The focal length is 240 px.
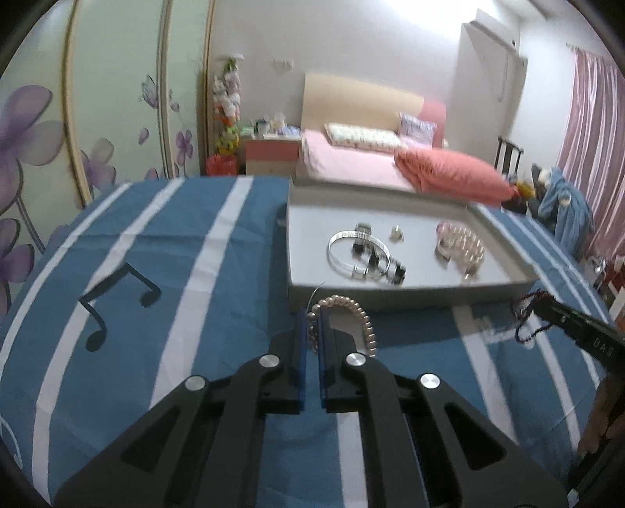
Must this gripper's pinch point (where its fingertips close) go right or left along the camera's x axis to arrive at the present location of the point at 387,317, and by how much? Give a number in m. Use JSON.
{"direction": "right", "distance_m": 0.067}

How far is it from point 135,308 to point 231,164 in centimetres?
183.8

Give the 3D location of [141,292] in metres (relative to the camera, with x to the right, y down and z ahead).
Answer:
(-0.164, 0.036, 0.186)

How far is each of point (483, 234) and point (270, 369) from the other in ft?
1.325

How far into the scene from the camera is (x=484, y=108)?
1.881m

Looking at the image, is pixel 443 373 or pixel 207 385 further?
pixel 443 373

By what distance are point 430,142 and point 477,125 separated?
34.62 inches

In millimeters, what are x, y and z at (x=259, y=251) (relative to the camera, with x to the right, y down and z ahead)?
(-56, -3, 252)

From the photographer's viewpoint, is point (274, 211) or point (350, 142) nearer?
point (274, 211)

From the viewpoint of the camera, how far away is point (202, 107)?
1657 mm

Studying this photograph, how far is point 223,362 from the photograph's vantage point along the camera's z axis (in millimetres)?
153

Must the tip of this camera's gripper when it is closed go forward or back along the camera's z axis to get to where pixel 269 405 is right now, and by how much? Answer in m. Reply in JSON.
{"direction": "back", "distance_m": 0.066}

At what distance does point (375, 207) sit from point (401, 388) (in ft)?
1.030

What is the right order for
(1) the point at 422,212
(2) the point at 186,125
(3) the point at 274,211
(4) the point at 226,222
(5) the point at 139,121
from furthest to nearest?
(2) the point at 186,125
(5) the point at 139,121
(1) the point at 422,212
(3) the point at 274,211
(4) the point at 226,222

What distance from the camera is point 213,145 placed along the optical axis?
6.262 feet

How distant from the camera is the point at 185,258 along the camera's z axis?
0.229 m

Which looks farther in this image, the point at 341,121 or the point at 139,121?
the point at 341,121

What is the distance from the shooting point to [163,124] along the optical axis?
1.076 metres

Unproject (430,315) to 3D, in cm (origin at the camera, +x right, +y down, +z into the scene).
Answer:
(11.4, 5.8, 20.7)

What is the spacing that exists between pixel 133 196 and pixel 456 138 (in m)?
2.929

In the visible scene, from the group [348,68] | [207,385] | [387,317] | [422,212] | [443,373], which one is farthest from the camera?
[348,68]

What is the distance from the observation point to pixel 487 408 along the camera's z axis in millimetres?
129

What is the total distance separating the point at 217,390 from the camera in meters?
0.066

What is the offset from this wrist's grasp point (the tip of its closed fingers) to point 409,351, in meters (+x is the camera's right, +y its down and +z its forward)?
(0.081, 0.045, 0.046)

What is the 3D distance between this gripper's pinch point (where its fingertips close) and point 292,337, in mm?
35

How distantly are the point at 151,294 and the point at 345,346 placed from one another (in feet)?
0.626

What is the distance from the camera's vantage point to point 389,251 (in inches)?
10.82
